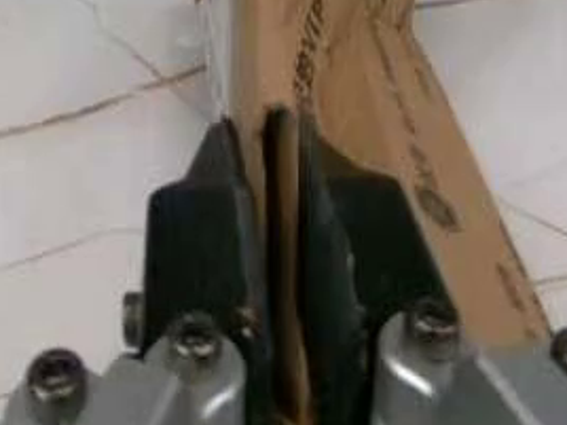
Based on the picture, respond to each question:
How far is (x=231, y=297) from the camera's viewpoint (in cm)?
9.4

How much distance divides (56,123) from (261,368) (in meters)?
0.185

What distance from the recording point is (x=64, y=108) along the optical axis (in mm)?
256

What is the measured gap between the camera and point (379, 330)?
9.3 centimetres

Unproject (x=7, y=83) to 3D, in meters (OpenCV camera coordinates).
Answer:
(-0.115, -0.040, 0.271)

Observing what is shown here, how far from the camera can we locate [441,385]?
0.286ft

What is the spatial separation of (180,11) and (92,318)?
13.9cm

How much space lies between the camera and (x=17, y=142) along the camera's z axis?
0.801 feet

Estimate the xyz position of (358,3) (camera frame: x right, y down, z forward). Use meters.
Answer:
(0.020, -0.043, 0.191)

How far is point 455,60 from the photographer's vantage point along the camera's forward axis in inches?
9.94

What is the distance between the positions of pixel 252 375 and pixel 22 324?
122 millimetres

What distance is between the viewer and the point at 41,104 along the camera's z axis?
10.21 inches

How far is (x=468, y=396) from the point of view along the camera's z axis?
3.28 inches

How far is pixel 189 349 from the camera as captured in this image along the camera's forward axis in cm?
8.5

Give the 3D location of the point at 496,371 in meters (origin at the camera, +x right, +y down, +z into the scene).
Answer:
(0.023, 0.013, 0.080)

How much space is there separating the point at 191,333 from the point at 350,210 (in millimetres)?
31

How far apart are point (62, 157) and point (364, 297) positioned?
16.9cm
